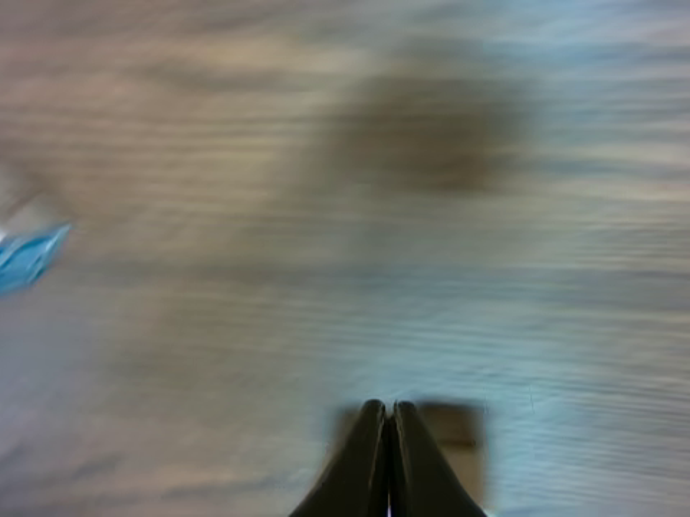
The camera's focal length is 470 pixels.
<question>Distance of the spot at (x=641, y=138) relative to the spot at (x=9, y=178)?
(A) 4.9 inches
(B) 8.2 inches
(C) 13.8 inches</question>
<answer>B</answer>
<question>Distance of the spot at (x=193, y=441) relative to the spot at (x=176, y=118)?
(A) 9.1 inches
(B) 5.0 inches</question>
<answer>B</answer>
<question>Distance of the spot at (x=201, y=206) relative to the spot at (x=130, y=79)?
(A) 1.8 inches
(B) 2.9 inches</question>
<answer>A</answer>
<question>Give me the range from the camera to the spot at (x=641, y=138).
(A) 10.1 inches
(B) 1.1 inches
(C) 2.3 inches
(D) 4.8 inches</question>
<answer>D</answer>
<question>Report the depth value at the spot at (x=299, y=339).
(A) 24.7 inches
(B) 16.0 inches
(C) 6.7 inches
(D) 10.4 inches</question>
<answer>C</answer>
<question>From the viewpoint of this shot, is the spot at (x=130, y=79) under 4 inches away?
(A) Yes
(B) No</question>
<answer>B</answer>
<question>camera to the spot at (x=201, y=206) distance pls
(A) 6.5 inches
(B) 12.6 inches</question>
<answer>A</answer>
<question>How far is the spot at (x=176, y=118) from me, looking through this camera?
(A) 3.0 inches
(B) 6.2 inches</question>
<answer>B</answer>
